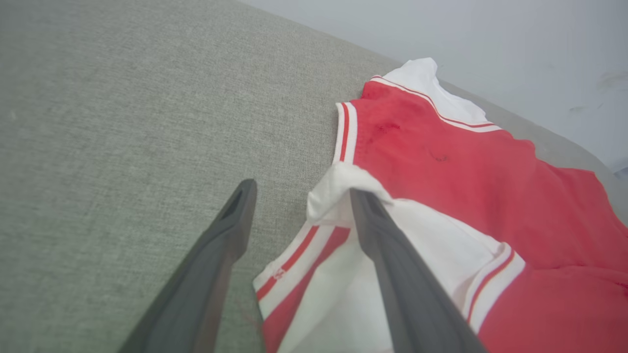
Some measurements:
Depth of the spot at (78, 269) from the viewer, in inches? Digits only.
3.6
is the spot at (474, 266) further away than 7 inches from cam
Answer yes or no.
No
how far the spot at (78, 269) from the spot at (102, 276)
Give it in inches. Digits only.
0.4
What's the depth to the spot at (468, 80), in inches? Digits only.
21.6
